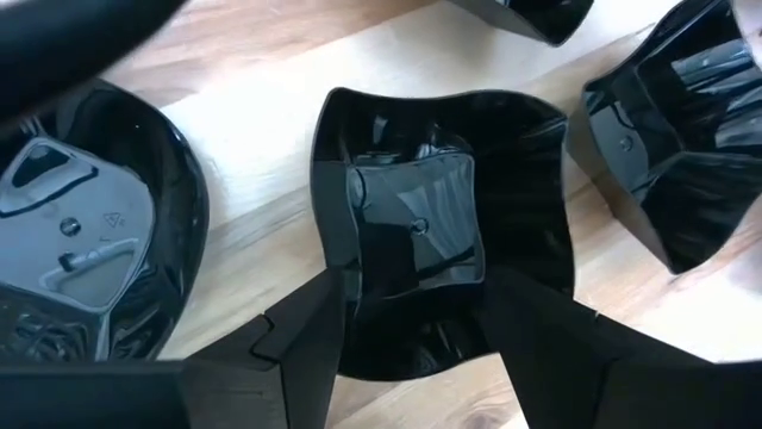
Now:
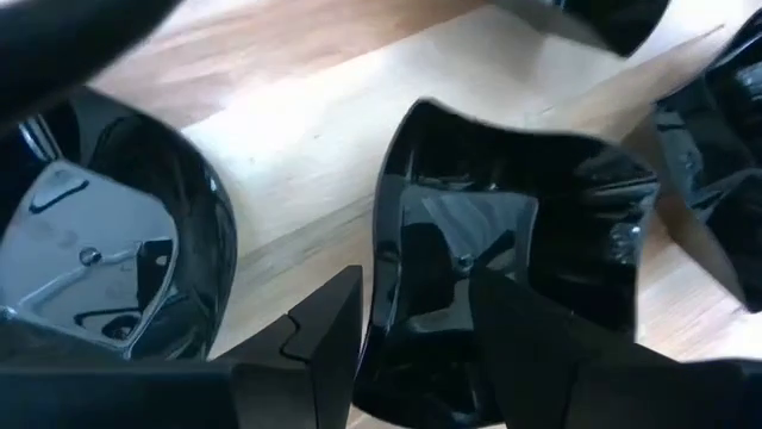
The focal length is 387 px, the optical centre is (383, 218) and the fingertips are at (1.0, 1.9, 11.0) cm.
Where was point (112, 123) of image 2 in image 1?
[88, 97]
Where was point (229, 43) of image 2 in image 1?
[201, 31]
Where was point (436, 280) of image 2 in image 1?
[396, 248]
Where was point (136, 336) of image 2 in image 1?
[113, 302]
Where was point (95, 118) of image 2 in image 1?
[73, 94]
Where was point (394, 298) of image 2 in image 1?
[359, 272]
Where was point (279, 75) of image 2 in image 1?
[249, 61]
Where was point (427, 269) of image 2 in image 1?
[384, 240]
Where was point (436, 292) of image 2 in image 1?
[398, 258]
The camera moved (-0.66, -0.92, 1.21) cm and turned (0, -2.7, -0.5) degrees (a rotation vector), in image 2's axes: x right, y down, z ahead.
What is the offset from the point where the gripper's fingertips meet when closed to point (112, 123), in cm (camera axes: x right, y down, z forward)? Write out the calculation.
Same point in image 1: (88, 97)
Lens distortion: small, but the parallax is too slight for a reliable depth
Estimated depth ≈ 10.0 cm
Right of the camera = (x − centre x) × depth / focal length = (112 − 383) × 10.0 / 387 = -7.0 cm
Down from the camera = (y − centre y) × depth / focal length = (123 − 218) × 10.0 / 387 = -2.5 cm
Offset = (right, down, depth) − fingertips = (-7.0, -2.5, 10.0) − (1.0, 1.9, 11.0) = (-8.0, -4.4, -1.0) cm
Would the fingertips close on that exact spot? no
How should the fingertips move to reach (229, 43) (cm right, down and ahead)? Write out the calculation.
Same point in image 1: (201, 31)
Lens distortion: small, but the parallax is too slight for a reliable depth
Estimated depth ≈ 12.1 cm
Right of the camera = (x − centre x) × depth / focal length = (229 − 383) × 12.1 / 387 = -4.8 cm
Down from the camera = (y − centre y) × depth / focal length = (43 − 218) × 12.1 / 387 = -5.5 cm
Offset = (right, down, depth) − fingertips = (-4.8, -5.5, 12.1) − (1.0, 1.9, 11.0) = (-5.8, -7.4, 1.1) cm
Would the fingertips close on that exact spot? no
